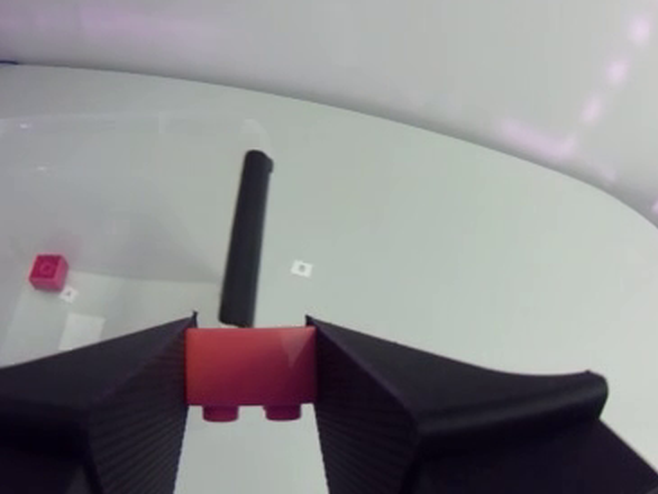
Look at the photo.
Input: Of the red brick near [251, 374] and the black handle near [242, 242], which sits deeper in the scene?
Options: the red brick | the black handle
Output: the black handle
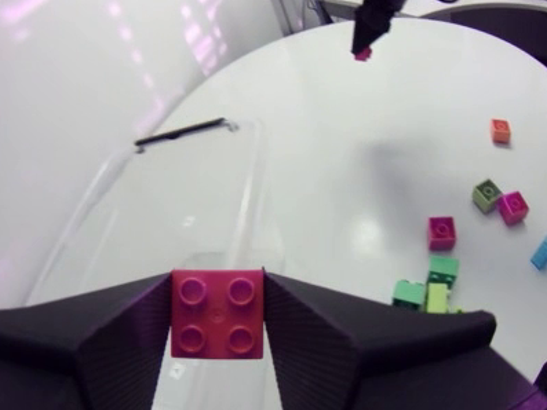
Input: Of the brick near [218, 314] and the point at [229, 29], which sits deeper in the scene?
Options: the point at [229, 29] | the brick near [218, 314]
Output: the point at [229, 29]
